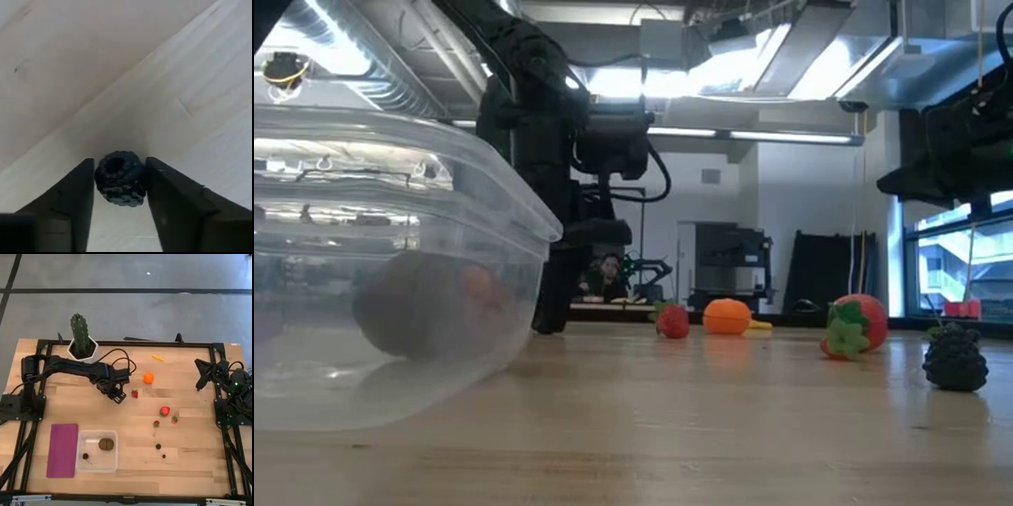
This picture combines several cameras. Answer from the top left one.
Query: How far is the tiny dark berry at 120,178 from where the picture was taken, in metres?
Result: 0.092 metres
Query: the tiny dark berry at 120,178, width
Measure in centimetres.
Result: 2.1 centimetres
